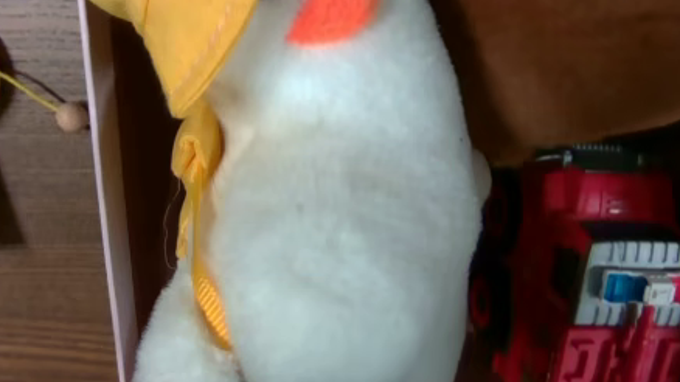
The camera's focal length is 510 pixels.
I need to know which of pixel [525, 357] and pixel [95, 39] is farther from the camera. pixel [525, 357]
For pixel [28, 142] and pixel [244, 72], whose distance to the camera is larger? pixel [28, 142]
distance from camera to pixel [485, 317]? 20.7 centimetres
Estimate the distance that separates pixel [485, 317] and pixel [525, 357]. 2.9 centimetres
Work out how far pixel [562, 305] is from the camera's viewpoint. 16.4 centimetres
